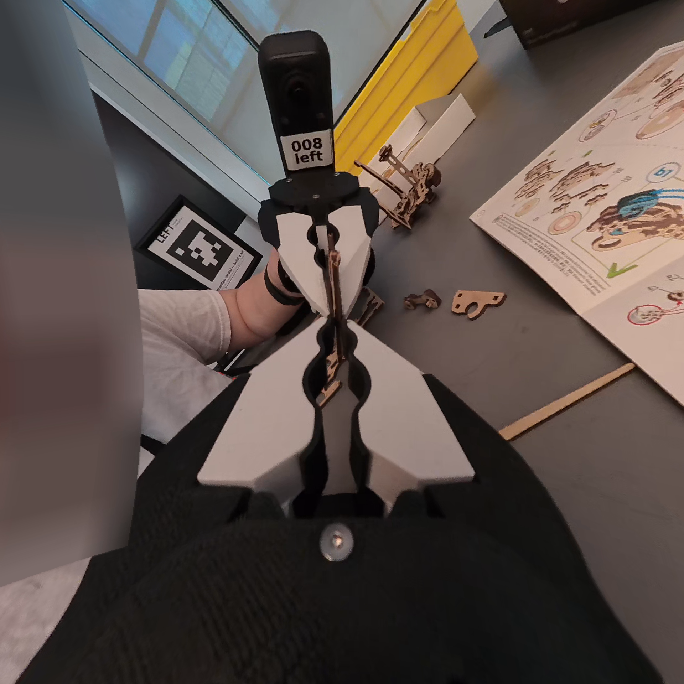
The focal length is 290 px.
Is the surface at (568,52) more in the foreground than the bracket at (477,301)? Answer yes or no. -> No.
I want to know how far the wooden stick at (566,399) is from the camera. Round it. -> 12 cm.
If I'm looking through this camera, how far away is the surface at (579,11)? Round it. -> I'd say 26 cm.
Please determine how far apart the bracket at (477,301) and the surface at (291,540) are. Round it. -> Looks like 18 cm.
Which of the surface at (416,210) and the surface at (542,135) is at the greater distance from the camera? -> The surface at (416,210) is the farther one.
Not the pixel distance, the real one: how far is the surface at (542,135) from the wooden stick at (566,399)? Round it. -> Somewhere around 23 cm.
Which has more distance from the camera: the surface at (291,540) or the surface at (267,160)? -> Farther: the surface at (267,160)
